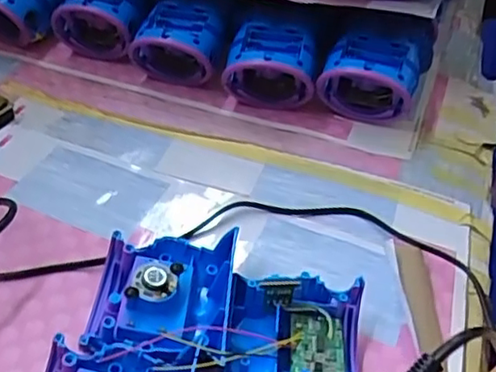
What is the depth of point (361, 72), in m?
0.515
